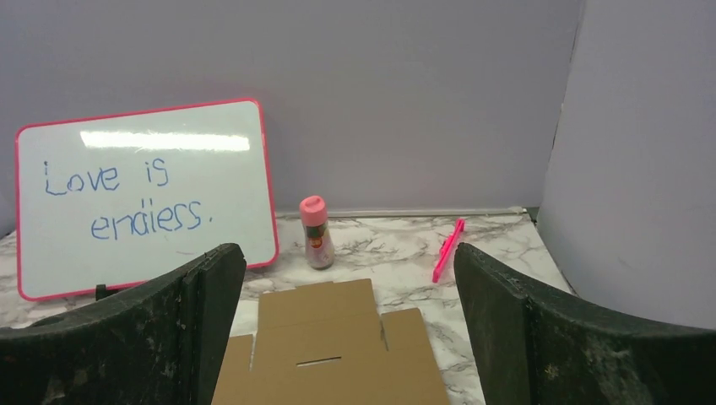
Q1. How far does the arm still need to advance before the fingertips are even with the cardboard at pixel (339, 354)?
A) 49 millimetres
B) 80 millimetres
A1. B) 80 millimetres

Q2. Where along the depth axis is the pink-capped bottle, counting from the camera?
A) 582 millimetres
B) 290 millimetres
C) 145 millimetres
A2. A) 582 millimetres

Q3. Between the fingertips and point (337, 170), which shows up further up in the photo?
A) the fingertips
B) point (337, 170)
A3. B) point (337, 170)

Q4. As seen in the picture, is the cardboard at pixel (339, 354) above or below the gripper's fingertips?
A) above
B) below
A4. B) below

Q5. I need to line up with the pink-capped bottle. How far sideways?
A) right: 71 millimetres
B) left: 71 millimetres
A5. B) left: 71 millimetres

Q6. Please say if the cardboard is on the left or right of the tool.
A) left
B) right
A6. A) left

